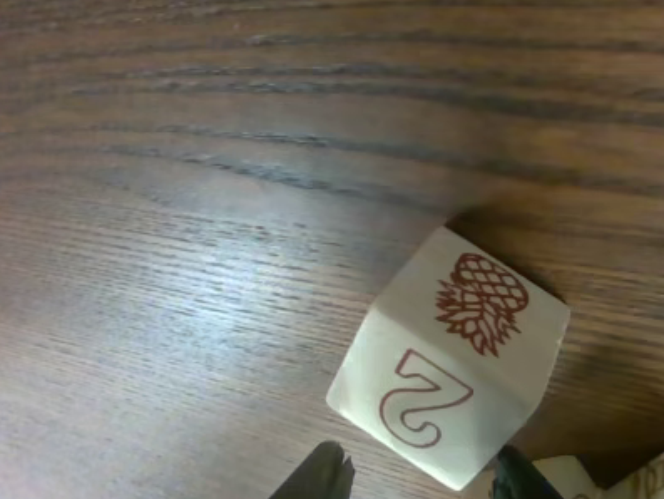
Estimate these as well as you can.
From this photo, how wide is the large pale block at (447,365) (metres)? Approximately 0.030 m
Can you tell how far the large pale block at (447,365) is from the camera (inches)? Approximately 3.5 in
